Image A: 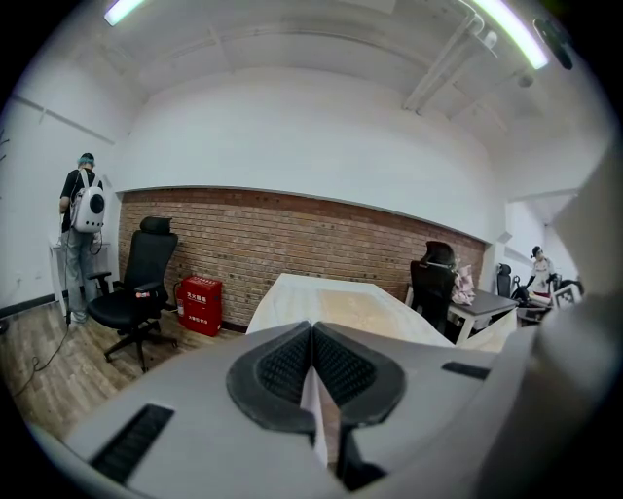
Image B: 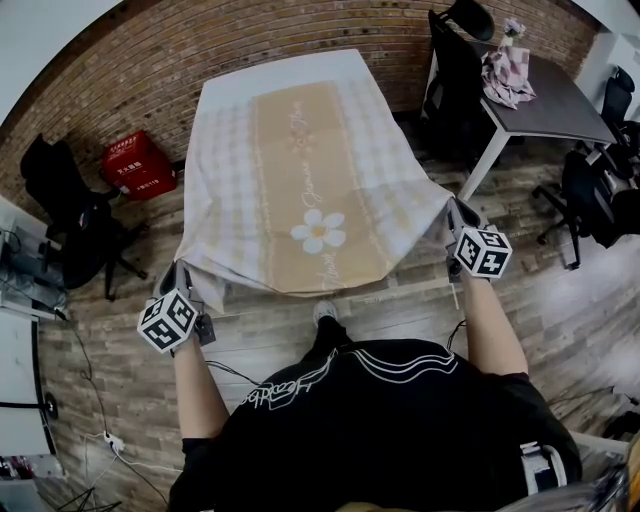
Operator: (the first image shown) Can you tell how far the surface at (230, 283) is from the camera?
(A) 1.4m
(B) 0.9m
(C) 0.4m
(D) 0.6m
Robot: A
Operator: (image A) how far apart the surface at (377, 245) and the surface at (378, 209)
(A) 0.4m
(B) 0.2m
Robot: A
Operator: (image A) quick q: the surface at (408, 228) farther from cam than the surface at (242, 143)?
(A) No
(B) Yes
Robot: B
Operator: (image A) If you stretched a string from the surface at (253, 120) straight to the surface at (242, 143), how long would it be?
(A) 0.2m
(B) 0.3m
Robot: B
